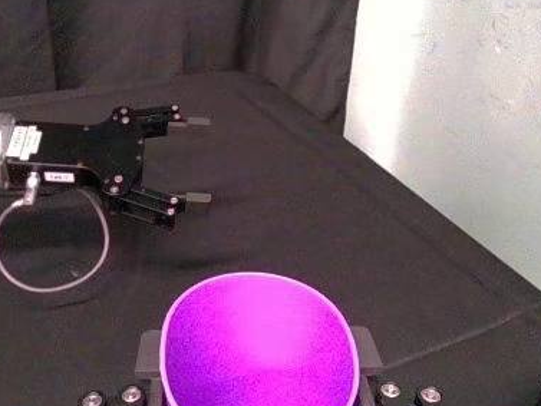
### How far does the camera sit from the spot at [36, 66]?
0.768 m

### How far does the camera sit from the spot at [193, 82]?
0.852 m

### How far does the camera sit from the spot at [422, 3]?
0.961 m

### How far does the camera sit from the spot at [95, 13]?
0.779 m

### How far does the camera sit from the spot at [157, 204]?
0.398 m

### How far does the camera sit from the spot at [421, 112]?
1.022 m

